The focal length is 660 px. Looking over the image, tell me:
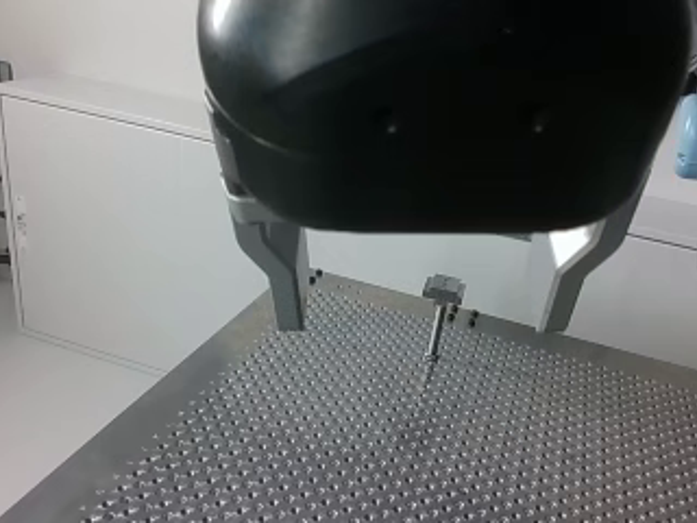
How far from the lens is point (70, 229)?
1.72m

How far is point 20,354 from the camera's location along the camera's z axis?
1.86 metres

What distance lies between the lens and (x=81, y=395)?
5.667 ft

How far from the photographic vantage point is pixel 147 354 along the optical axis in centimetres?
178.8

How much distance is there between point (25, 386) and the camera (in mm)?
1733

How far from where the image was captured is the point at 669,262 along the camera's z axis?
1249mm

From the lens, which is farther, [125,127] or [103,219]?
[103,219]

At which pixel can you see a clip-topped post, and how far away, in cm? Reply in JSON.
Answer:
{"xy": [441, 293], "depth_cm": 75.0}

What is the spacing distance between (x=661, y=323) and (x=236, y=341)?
0.90 meters

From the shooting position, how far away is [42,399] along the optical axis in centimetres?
169.1

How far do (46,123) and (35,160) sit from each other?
0.354 ft

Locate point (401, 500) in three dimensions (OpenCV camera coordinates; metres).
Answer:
(0.048, 0.213, 0.584)

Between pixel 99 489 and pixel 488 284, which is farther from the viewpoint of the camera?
pixel 488 284

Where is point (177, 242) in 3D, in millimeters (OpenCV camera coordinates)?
(-415, -45, 1629)

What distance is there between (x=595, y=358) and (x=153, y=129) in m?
1.11

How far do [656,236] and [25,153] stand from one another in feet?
4.82

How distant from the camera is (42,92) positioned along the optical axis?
1.63m
